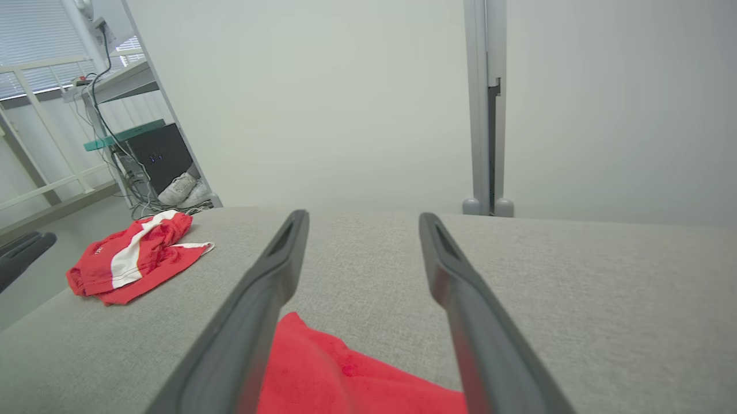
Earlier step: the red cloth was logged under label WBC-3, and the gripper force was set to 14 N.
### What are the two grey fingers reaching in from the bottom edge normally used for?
Gripping and picking up objects

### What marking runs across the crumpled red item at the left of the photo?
A wide white stripe

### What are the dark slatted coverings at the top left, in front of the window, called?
Blinds

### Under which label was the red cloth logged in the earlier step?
The red cloth was logged under label WBC-3.

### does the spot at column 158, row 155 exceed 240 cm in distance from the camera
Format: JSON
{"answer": false}

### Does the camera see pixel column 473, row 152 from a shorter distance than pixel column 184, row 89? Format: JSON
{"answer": true}

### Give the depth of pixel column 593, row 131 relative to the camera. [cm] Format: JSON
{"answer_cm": 49.4}

